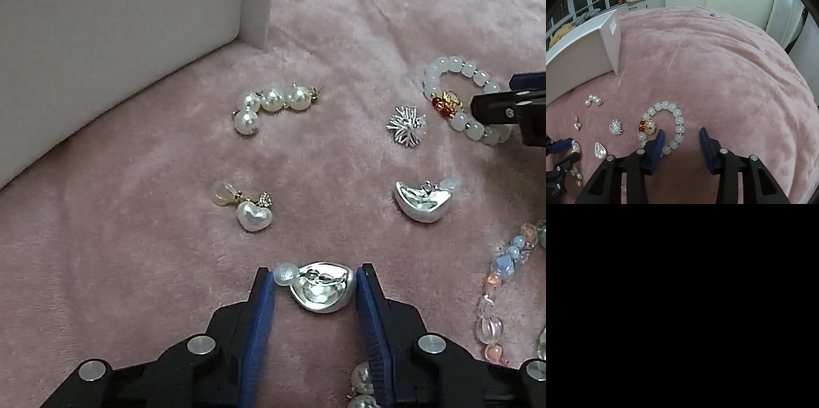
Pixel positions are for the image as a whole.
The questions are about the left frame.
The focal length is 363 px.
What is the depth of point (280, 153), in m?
0.16
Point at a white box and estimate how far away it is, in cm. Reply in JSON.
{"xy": [30, 30], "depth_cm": 9.1}
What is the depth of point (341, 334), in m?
0.12
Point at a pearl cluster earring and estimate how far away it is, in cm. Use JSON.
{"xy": [274, 105], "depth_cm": 16.8}
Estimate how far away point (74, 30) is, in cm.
11.0
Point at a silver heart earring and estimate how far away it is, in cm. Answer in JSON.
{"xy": [322, 293], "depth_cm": 12.2}
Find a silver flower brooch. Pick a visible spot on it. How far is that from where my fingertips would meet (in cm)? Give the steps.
Where the fingertips would meet: pixel (309, 282), depth ~ 13.1 cm
Silver flower brooch: pixel (407, 127), depth ~ 17.4 cm
Ahead = object depth - fingertip depth = 17.4 - 13.1 = 4.3 cm
Right of the fingertips ~ 4.9 cm
Down from the fingertips ~ -6.5 cm
Straight-line distance = sqrt(ahead**2 + right**2 + down**2) = sqrt(4.3**2 + 4.9**2 + (-6.5)**2) = 9.2 cm
